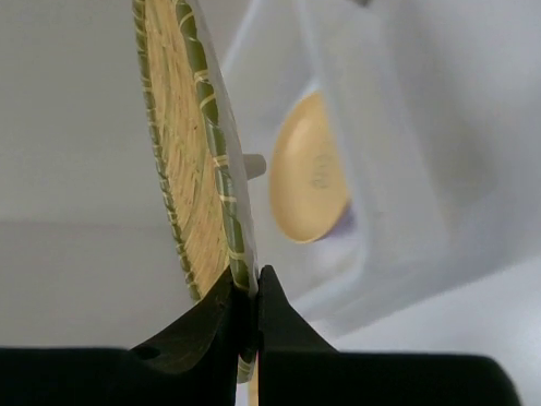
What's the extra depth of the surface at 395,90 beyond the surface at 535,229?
About 14.5 cm.
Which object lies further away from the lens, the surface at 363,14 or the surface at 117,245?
The surface at 117,245.
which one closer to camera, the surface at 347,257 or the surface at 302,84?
The surface at 347,257.
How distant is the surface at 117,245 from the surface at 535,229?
About 87.9 cm.
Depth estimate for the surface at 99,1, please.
About 50.6 cm.
